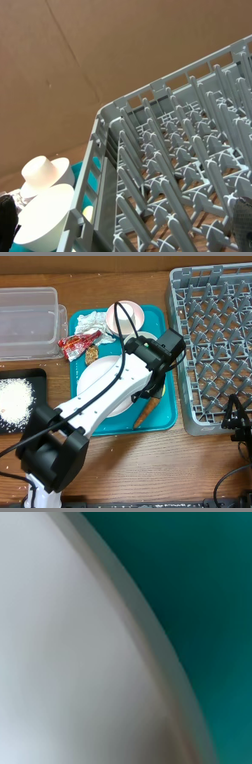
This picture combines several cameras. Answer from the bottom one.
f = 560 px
[request] How far into the scene is the spot at pixel 208,587, counting from the camera? Report lengths in cm. Round it.
[reply] approximately 17cm
[request] Estimate depth: the spot at pixel 172,608. Report lengths in cm. Round it.
[reply] approximately 17cm
[request] What is the distance between the camera and the spot at pixel 142,519? Report lengths in cm. Round it.
[reply] approximately 17cm
[request] What is the distance between the spot at pixel 205,613 and the spot at pixel 229,555, measured point to point? Report lengths in cm. Round it.
[reply] approximately 2cm
[request] Looking at this photo, what's the depth of the spot at pixel 205,613? Report lengths in cm. Round it.
[reply] approximately 17cm
[request] Give me the range from the camera to the spot at pixel 203,606. Report lengths in cm. Round it.
[reply] approximately 17cm
